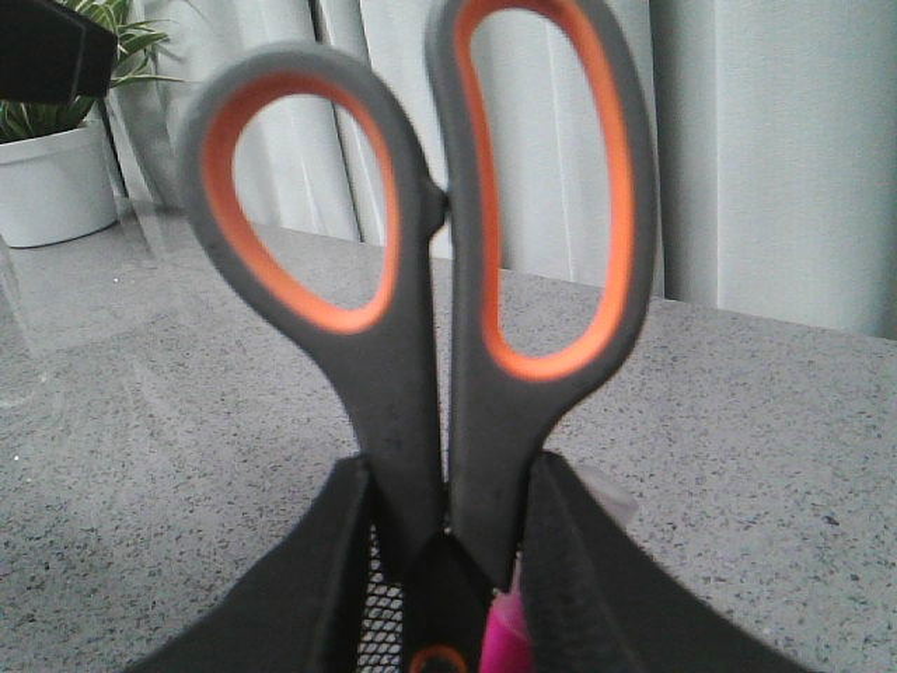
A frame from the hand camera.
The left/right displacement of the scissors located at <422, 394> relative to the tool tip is 5 millimeters to the left.
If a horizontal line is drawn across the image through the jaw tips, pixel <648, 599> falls below it.
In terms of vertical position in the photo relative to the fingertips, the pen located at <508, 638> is further down.
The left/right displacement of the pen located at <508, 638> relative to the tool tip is 10 millimeters to the right.
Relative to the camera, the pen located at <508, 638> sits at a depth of 131 millimeters.
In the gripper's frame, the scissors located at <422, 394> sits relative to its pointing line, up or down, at 26 millimeters up.
